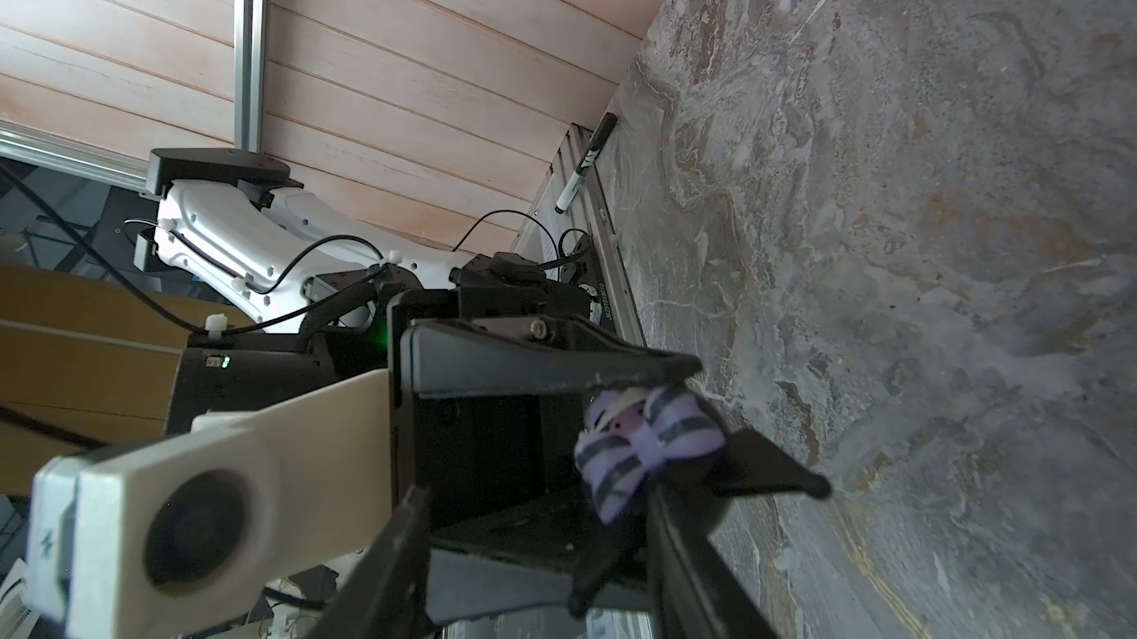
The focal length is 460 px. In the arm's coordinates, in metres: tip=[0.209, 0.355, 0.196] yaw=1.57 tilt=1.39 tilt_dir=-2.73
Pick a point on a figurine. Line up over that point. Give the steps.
Figurine: at (645, 453)
Going straight down, the gripper lands at: (1038, 566)
Gap right in the picture ≈ 0.016 m (measured in the arm's xy plane; from this camera angle, the point appears left of the landing spot)
Gap up in the picture ≈ 0.009 m
Picture right, in the arm's axes = (cos(yaw), sin(yaw)) = (cos(1.57), sin(1.57)) = (0.001, 1.000)
Picture up, in the arm's axes = (-sin(yaw), cos(yaw)) = (-1.000, 0.001)
Move = gap right * picture right + gap up * picture up = 0.016 * (0.001, 1.000) + 0.009 * (-1.000, 0.001) = (-0.009, 0.016) m
Goal = tip + move = (0.209, 0.355) + (-0.009, 0.016) = (0.200, 0.371) m
Distance to move = sqrt((-0.009)^2 + 0.016^2) = 0.018 m
Already lined up (within 0.02 m)? 0.018 < 0.02, so yes
